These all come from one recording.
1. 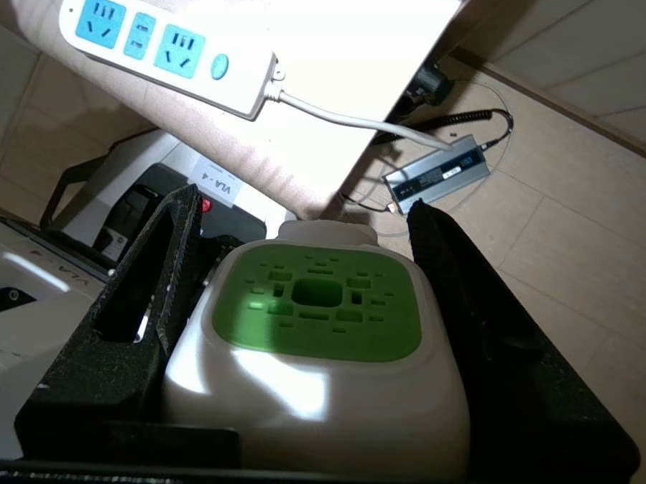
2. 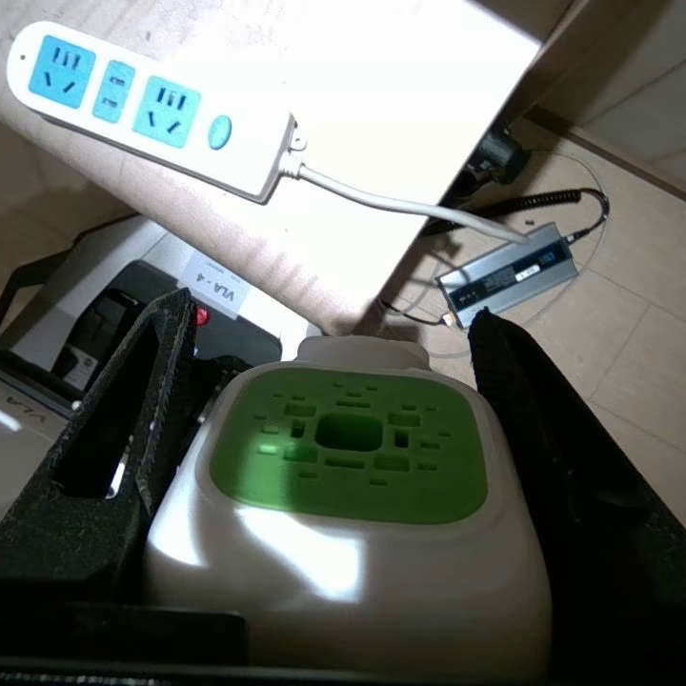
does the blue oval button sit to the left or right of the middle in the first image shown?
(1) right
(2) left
2
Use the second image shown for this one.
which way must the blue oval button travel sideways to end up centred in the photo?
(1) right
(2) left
1
